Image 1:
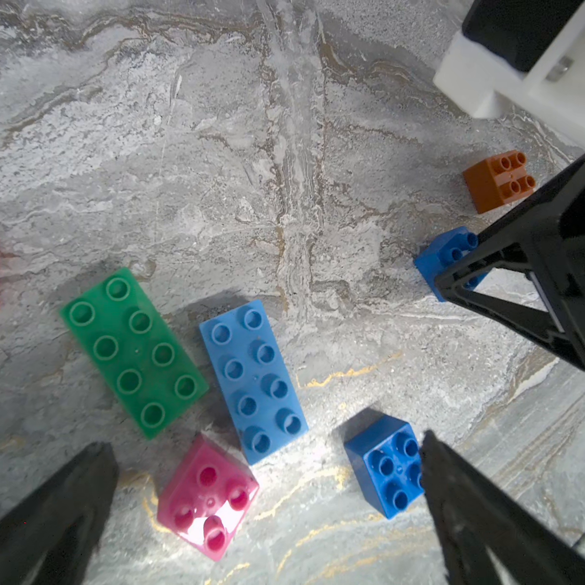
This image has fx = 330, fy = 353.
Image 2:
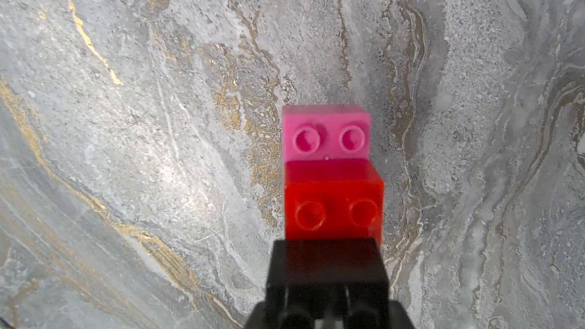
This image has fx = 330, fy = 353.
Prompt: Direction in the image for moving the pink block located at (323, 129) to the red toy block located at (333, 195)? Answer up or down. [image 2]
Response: down

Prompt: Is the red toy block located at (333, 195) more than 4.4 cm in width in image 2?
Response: Nope

